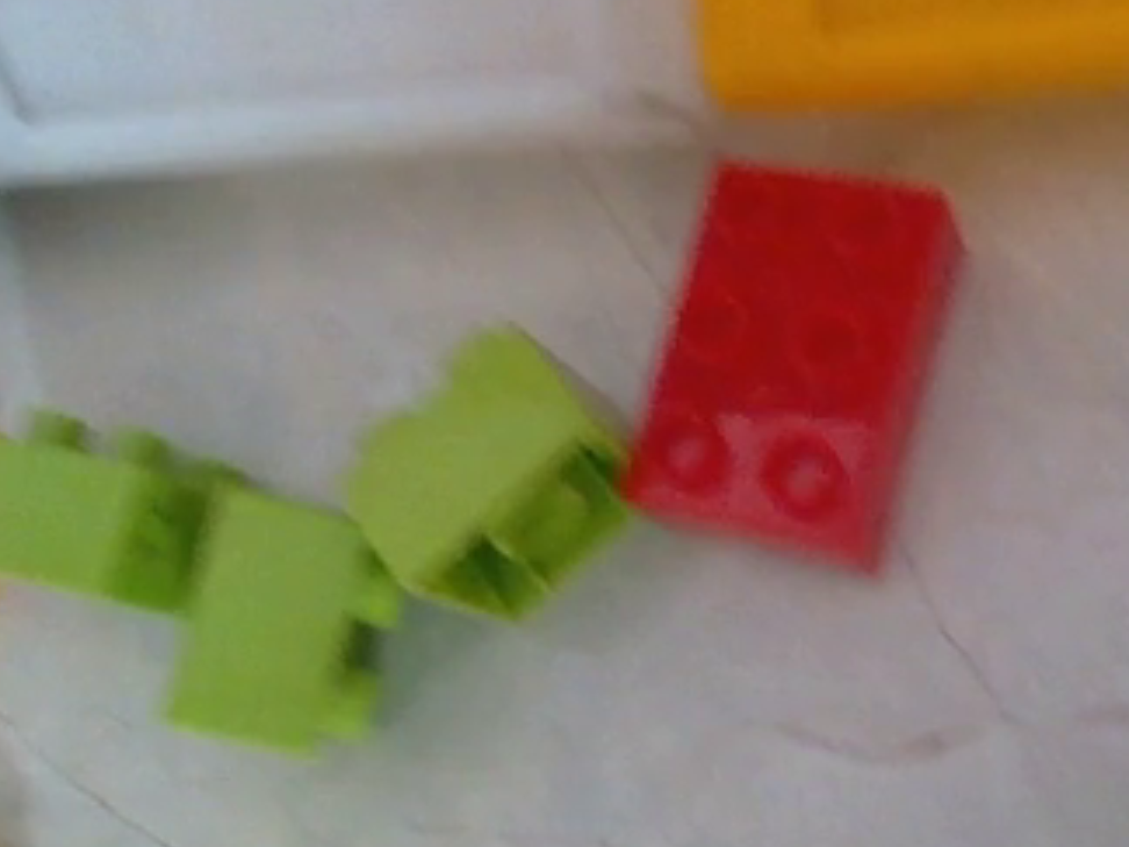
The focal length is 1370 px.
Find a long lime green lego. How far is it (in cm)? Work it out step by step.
Pixel: (479, 493)
Opposite edges: (394, 576), (586, 398)
Span in the image = √((586 - 394)² + (576 - 398)²) = 262 px
Actual span ≈ 3.2 cm
Depth = focal length · actual span / span in the image = 1370 · 3.2 / 262 = 16.7 cm
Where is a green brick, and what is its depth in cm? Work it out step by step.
Pixel: (54, 510)
Opposite edges: (71, 587), (104, 445)
Span in the image = √((104 - 71)² + (587 - 445)²) = 146 px
Actual span ≈ 2.0 cm
Depth = focal length · actual span / span in the image = 1370 · 2.0 / 146 = 18.8 cm
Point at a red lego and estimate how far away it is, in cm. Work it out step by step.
Pixel: (789, 381)
Opposite edges: (749, 537), (843, 179)
Span in the image = √((843 - 749)² + (537 - 179)²) = 370 px
Actual span ≈ 4.7 cm
Depth = focal length · actual span / span in the image = 1370 · 4.7 / 370 = 17.4 cm
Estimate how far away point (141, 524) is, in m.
0.188
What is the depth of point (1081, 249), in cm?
18.4
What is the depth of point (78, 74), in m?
0.193
